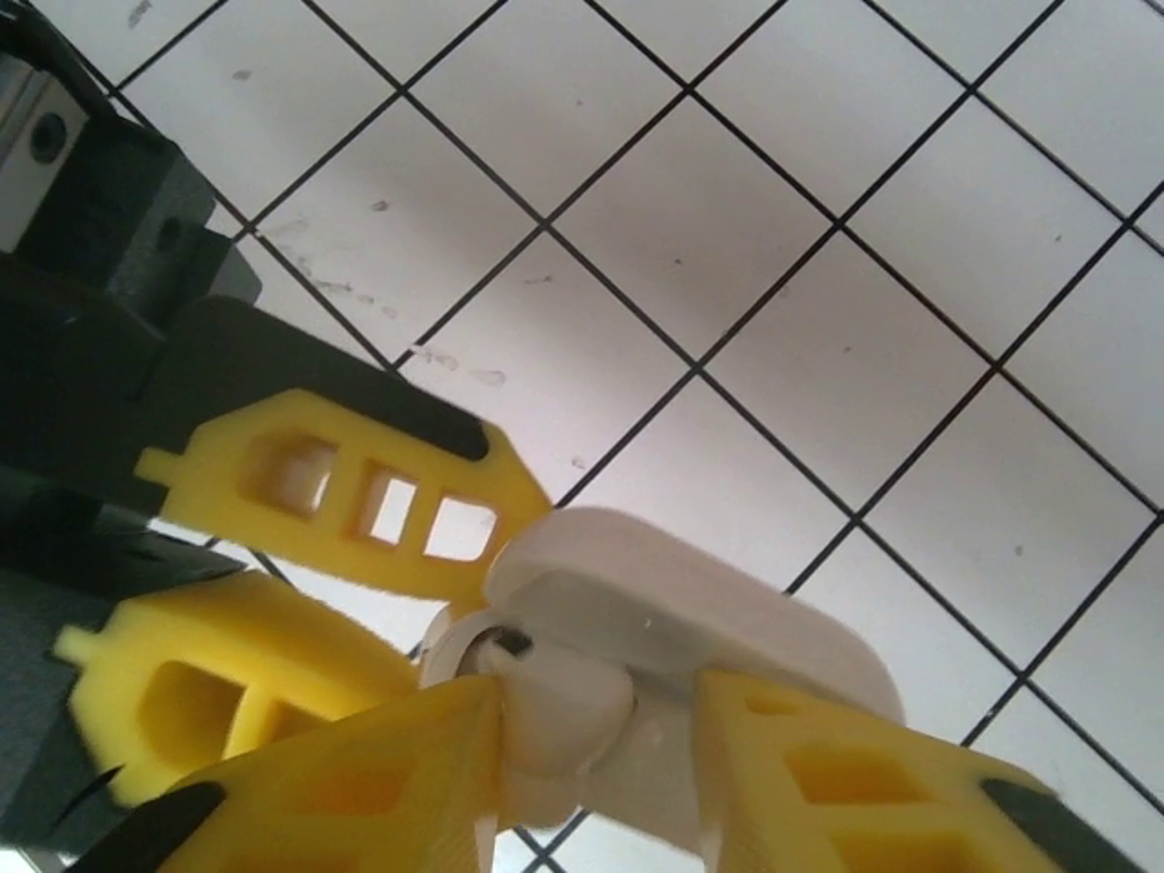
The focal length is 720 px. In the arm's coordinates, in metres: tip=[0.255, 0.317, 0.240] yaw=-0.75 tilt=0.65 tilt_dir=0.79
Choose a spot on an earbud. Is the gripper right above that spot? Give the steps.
Earbud: at (564, 701)
Where the gripper would land: (597, 709)
Offset right in the picture ≈ -0.004 m
Offset up in the picture ≈ 0.003 m
Picture right, in the arm's axes = (cos(yaw), sin(yaw)) = (cos(-0.75), sin(-0.75)) = (0.732, -0.682)
Picture up, in the arm's axes = (-sin(yaw), cos(yaw)) = (0.682, 0.732)
Move = offset right * picture right + offset up * picture up = -0.004 * (0.732, -0.682) + 0.003 * (0.682, 0.732) = (-0.001, 0.005) m
Goal = tip + move = (0.255, 0.317) + (-0.001, 0.005) = (0.254, 0.322) m
Length of the move = sqrt((-0.001)^2 + 0.005^2) = 0.005 m
Lined up (within 0.02 m)? 0.005 < 0.02, so yes
